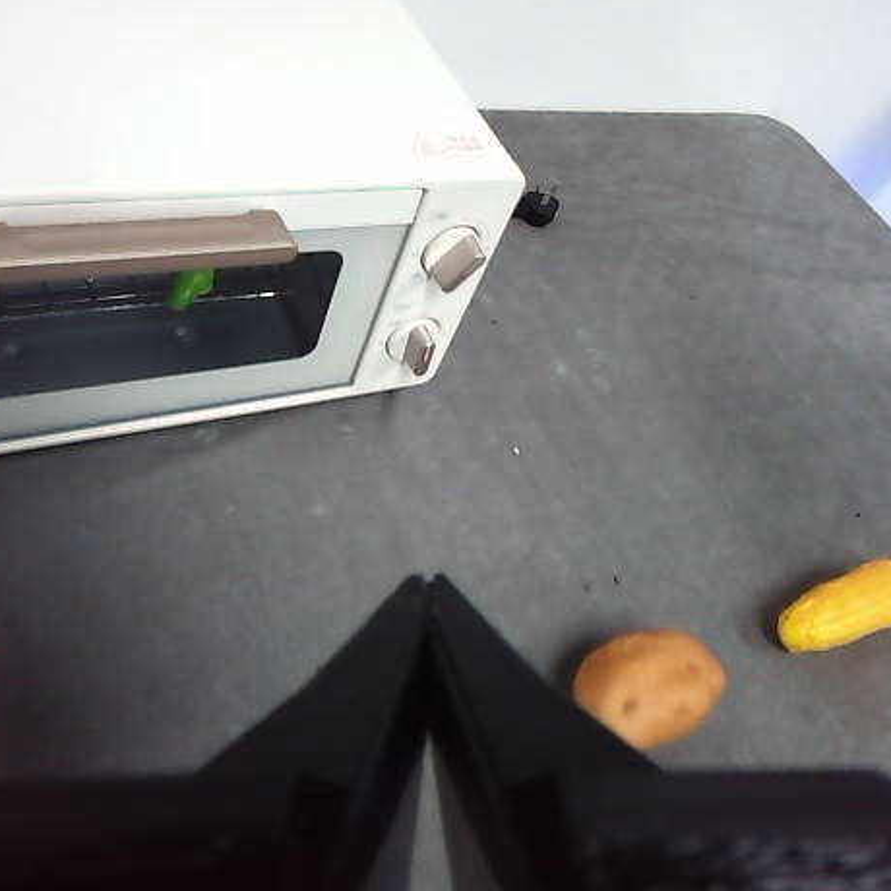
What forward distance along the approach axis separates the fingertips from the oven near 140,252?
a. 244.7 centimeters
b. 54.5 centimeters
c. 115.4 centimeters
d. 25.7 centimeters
d. 25.7 centimeters
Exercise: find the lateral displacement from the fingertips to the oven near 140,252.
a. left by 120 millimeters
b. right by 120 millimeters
a. left by 120 millimeters
